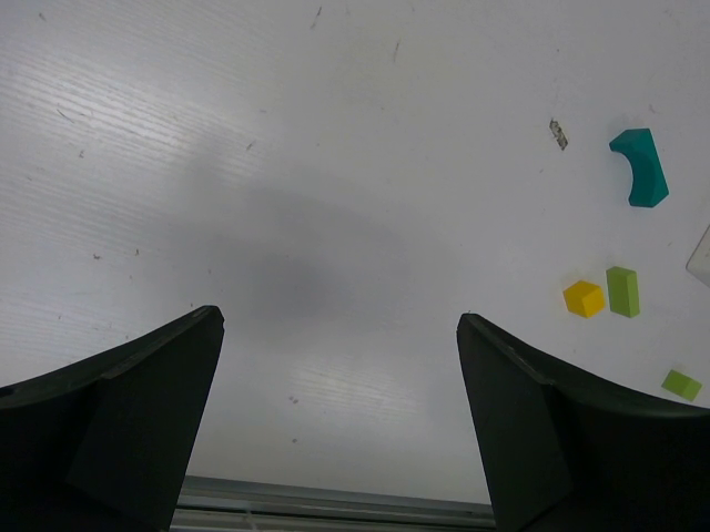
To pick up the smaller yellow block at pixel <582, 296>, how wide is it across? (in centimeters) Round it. 4
